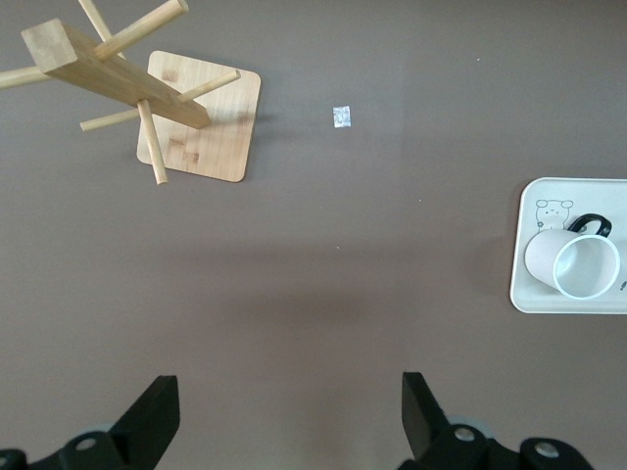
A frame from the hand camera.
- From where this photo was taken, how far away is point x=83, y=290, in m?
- roughly 0.598 m
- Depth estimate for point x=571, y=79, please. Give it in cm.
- roughly 55.9 cm
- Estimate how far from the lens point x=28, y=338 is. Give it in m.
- roughly 0.610 m
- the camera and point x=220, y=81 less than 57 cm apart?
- yep
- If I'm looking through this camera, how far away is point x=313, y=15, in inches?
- roughly 21.1 in
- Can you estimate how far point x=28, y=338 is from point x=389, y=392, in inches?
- roughly 23.6 in
